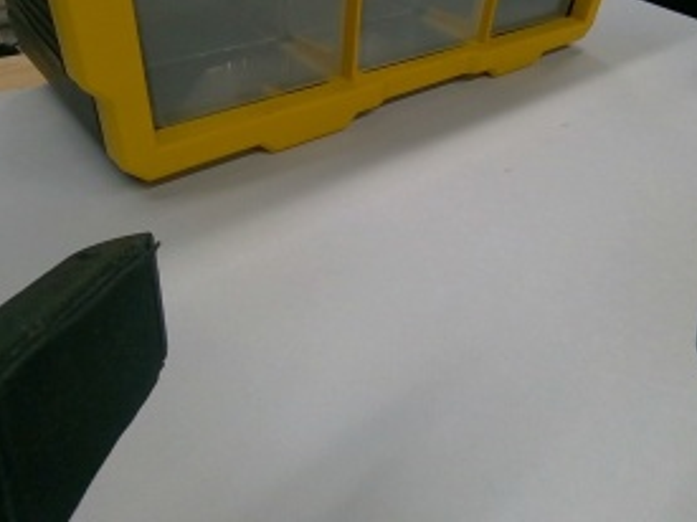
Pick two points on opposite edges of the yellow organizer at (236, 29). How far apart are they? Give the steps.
True size ≈ 35.8 cm
Opposite edges: (29, 46), (558, 46)
Size in pixels = 558 - 29 = 529 px
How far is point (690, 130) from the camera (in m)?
0.37
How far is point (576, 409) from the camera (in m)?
0.19
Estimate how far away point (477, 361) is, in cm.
20.1
